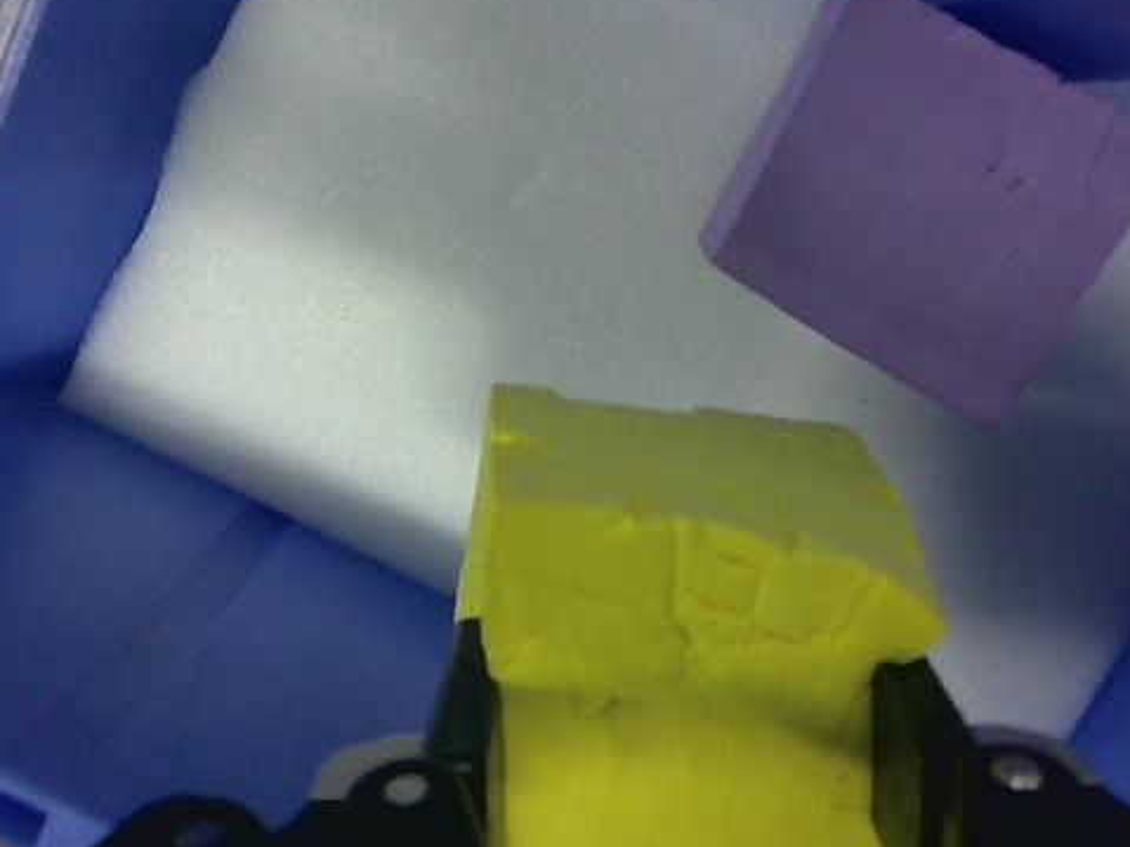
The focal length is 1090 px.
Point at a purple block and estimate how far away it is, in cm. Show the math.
Location: (940, 204)
Endpoints: (851, 349), (1015, 54)
Apparent span = √((1015 − 851)² + (349 − 54)²) = 338 px
Real span ≈ 5.6 cm
Depth = focal length × real span ÷ apparent span = 1090 × 5.6 ÷ 338 = 18.1 cm
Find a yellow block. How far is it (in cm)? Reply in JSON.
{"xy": [692, 616], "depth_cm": 13.1}
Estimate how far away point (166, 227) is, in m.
0.254
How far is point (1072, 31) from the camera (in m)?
0.170
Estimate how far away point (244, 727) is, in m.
0.199
